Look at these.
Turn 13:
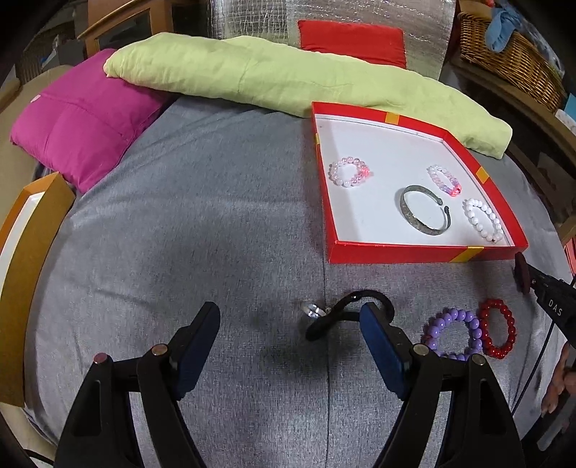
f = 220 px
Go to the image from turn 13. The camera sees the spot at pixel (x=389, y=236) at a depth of 18.2cm.
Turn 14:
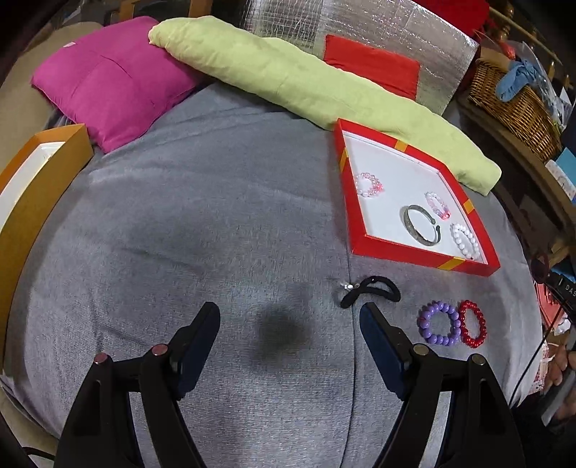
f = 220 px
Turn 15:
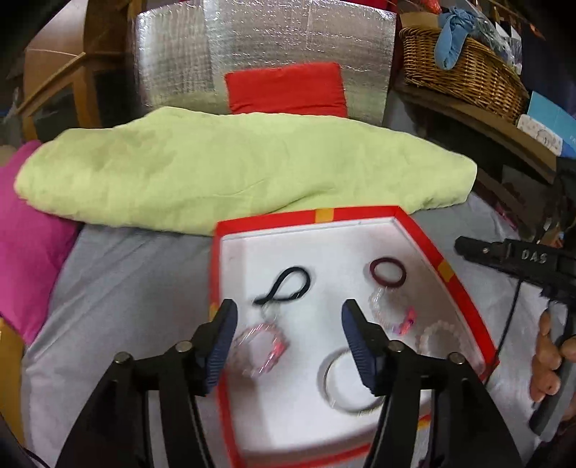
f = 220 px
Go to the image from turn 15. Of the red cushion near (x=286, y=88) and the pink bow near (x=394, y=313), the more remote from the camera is the red cushion.
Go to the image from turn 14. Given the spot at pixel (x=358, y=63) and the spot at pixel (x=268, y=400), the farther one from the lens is the spot at pixel (x=358, y=63).
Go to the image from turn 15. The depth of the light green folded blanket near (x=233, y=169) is 26.5cm.
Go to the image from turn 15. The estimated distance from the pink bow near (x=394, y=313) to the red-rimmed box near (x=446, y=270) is 9.5cm.
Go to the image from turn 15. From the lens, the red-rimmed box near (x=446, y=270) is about 21.9cm away.
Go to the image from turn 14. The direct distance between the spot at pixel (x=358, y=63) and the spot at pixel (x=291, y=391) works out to 98.2cm.
